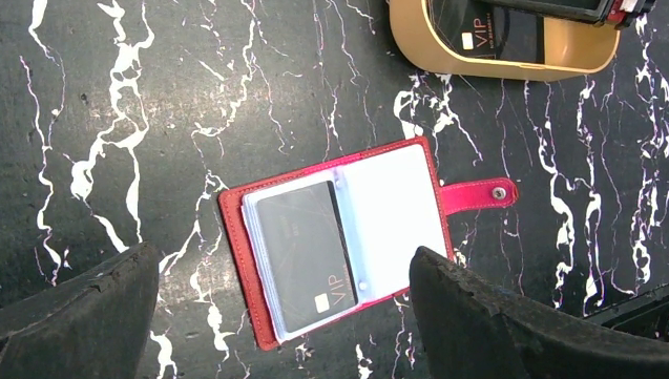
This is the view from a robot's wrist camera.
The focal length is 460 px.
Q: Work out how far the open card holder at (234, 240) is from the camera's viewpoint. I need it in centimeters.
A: roughly 26.8 cm
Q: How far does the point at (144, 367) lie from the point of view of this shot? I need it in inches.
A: roughly 9.8 in
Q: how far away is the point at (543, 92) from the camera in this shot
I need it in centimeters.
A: roughly 39.9 cm
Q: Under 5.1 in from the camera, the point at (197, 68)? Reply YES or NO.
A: NO
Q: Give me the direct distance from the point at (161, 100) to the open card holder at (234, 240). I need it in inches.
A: roughly 3.6 in
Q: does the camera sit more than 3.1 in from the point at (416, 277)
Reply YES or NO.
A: YES
